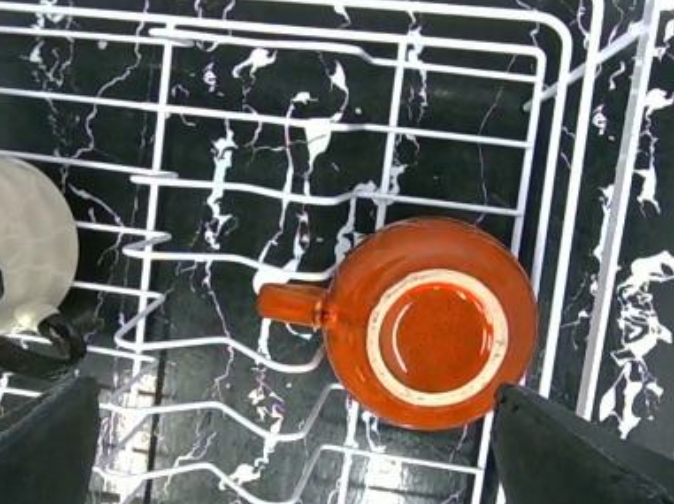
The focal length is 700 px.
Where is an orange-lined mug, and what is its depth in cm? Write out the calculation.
Pixel: (423, 313)
Opposite edges: (344, 385), (480, 232)
Size in pixels = sqrt((480 - 344)**2 + (385 - 232)**2) = 205 px
True size ~ 7.6 cm
Distance = focal length * true size / size in pixels = 700 * 7.6 / 205 = 26.0 cm
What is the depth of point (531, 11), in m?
0.326
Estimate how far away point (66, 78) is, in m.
0.358
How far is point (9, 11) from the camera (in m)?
0.359
